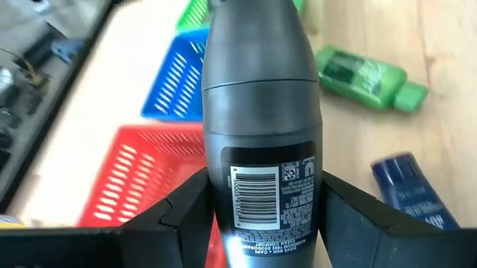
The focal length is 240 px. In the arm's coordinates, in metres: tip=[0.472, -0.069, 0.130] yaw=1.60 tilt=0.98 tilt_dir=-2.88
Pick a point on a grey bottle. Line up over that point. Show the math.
Grey bottle: at (261, 126)
Where the gripper would land: (262, 178)
Gap right in the picture ≈ 0.011 m
Gap up in the picture ≈ -0.002 m
Picture right, in the arm's axes = (cos(yaw), sin(yaw)) = (cos(1.60), sin(1.60)) = (-0.029, 1.000)
Picture up, in the arm's axes = (-sin(yaw), cos(yaw)) = (-1.000, -0.029)
Move = gap right · picture right + gap up · picture up = 0.011 · (-0.029, 1.000) + (-0.002) · (-1.000, -0.029) = (0.002, 0.011) m
New position = tip + move = (0.472, -0.069) + (0.002, 0.011) = (0.474, -0.058) m
Length of the move = √(0.002² + 0.011²) = 0.011 m
Lined up to begin with (within 0.02 m)? 0.011 < 0.02, so yes
